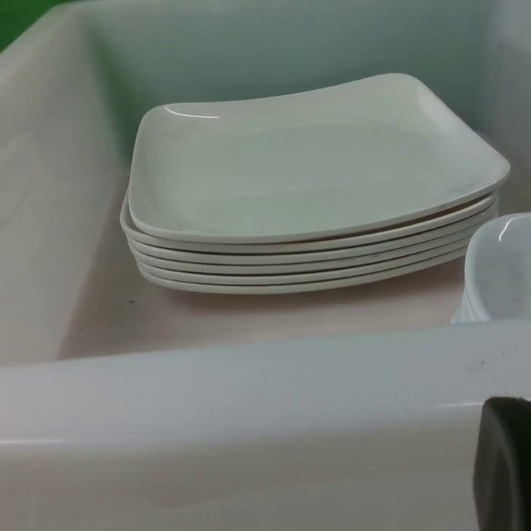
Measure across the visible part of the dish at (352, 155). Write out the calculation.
Real span ≈ 23.5 cm
Edges: (129, 187), (481, 138)
Apparent span = √((481 - 129)² + (187 - 138)²) = 355 px
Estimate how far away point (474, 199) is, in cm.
38.3
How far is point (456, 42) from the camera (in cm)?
57.3
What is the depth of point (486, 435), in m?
0.114
